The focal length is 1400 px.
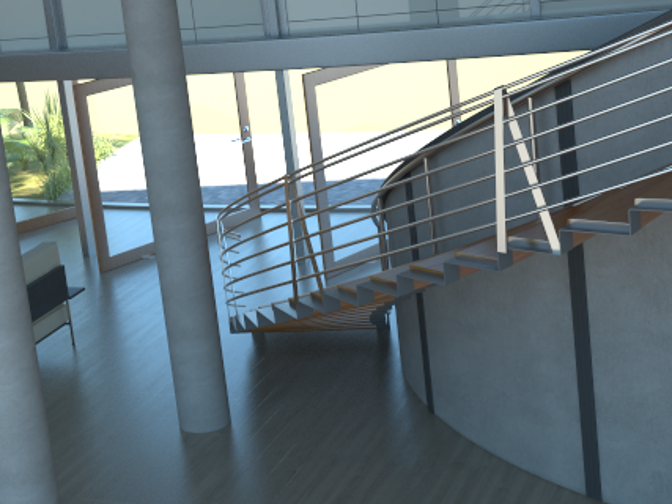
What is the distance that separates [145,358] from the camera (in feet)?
38.4

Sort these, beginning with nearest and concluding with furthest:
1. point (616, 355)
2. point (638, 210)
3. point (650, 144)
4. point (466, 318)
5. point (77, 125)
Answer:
point (638, 210), point (650, 144), point (616, 355), point (466, 318), point (77, 125)

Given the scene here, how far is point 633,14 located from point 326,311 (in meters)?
5.26

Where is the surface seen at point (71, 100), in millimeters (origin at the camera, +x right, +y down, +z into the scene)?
(-2784, -1597, 14493)

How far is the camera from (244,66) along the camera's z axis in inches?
521

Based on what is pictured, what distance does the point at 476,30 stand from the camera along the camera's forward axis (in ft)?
40.8

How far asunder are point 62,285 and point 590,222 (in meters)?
6.39

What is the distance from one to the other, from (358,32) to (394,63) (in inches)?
39.6

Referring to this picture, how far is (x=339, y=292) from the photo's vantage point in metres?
8.08

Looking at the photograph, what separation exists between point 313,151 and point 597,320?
204 inches

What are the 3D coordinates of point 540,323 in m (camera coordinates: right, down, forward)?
(1.22, 0.42, 8.62)

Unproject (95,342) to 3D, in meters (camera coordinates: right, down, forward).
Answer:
(-2.12, 0.80, 12.22)

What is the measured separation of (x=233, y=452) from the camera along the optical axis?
9752 mm

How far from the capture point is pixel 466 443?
9582mm

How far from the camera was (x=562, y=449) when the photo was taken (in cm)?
877

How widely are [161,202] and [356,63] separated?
374 centimetres

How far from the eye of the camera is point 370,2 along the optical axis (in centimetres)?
1292

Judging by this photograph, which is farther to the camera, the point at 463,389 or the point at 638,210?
the point at 463,389

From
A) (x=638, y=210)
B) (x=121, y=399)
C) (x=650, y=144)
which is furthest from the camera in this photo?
(x=121, y=399)

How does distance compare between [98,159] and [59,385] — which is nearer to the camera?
[59,385]

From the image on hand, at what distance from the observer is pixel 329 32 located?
13.0 meters

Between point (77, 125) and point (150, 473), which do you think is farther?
point (77, 125)

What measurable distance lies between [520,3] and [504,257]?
6075 mm
